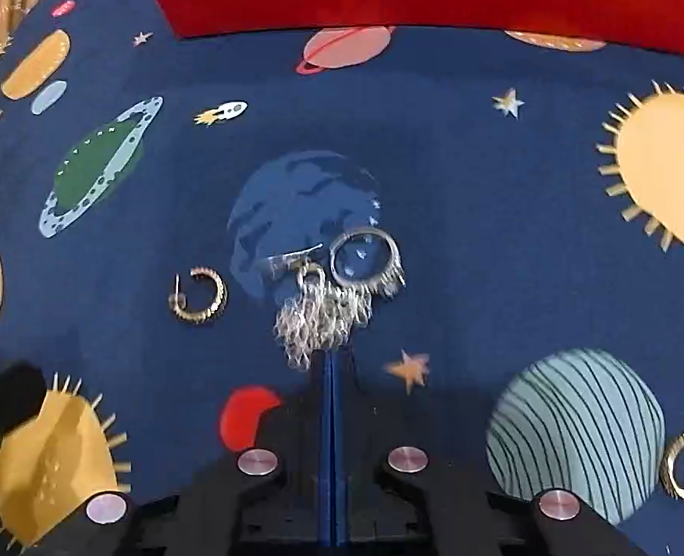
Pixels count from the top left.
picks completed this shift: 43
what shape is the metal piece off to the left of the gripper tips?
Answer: It's an open hoop, like a letter C.
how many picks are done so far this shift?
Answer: 43 picks are done so far.
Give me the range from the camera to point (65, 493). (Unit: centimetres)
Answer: 12.6 centimetres
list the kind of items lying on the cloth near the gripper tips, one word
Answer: Jewelry
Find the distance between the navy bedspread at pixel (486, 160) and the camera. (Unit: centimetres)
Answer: 14.3 centimetres
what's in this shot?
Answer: A wrist-camera view of a black gripper over a dark blue space-print fabric, with a few pieces of jewelry lying on it and a red object at the top edge.
